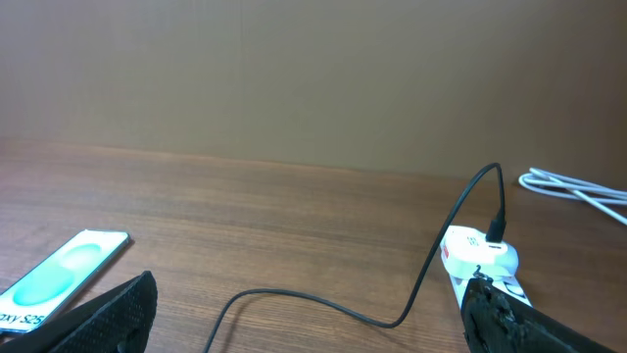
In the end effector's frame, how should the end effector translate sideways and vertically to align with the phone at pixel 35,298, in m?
left: 0.269, down: 0.165

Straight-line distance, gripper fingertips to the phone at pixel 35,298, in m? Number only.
0.352

